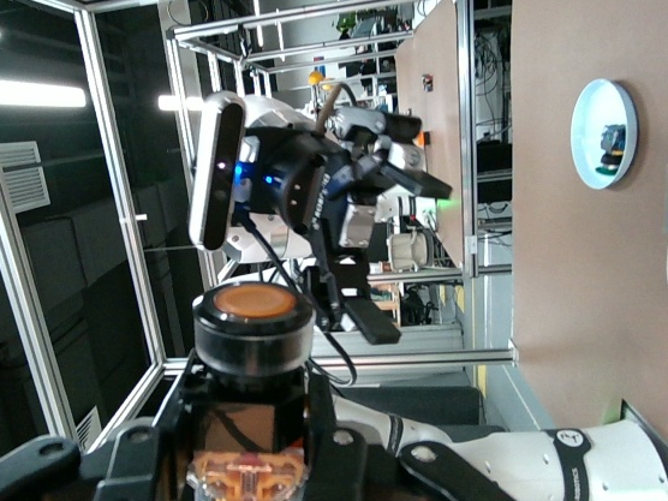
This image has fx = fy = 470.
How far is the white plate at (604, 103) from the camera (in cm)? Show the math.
Real size ~ 17.8 cm
Edges: (604, 79), (604, 188)
Size in pixels = 188 - 79 = 109 px
Depth = focal length * real size / size in pixels = 470 * 17.8 / 109 = 76.8 cm
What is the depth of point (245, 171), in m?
0.327
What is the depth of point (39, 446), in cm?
10.9
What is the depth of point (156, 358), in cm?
162.9
